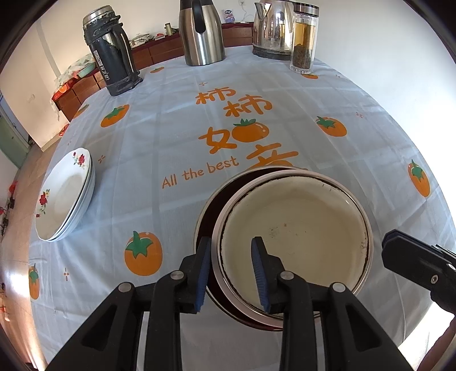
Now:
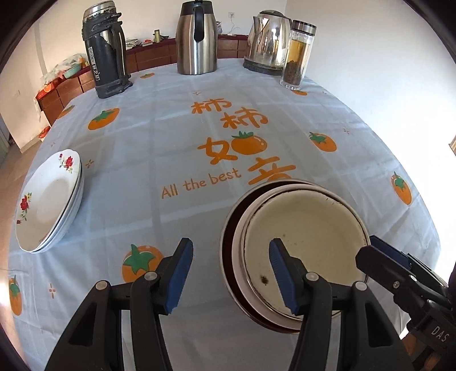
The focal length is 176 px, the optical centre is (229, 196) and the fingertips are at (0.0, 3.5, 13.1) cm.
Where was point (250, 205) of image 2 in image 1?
[235, 193]
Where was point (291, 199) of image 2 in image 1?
[283, 186]
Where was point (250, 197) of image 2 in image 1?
[235, 184]
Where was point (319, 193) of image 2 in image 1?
[315, 179]
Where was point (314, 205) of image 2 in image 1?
[310, 193]
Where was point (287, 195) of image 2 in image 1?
[277, 182]
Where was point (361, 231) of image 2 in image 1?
[362, 223]
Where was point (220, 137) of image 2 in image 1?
[221, 126]
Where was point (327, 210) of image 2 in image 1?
[324, 198]
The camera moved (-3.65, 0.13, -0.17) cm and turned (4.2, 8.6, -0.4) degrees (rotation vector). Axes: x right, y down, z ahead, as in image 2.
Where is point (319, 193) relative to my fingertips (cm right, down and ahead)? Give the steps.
Match in image 1: (315, 179)
Lens distortion: too large to triangulate
Estimated depth ≈ 14.0 cm
Right of the camera ≈ 7.9 cm
Down from the camera ≈ -0.3 cm
From the fingertips = (right, down, depth) - fingertips = (7.9, -0.3, 14.0) - (0.0, 3.5, 13.1) = (7.9, -3.8, 0.9) cm
Between the fingers? no
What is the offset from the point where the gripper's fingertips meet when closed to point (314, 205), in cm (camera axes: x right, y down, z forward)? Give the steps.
Match in image 1: (310, 193)
Lens distortion: too large to triangulate
Estimated depth ≈ 14.2 cm
Right of the camera ≈ 7.5 cm
Down from the camera ≈ 0.8 cm
From the fingertips = (right, down, depth) - fingertips = (7.5, 0.8, 14.2) - (0.0, 3.5, 13.1) = (7.5, -2.7, 1.1) cm
Between the fingers? no
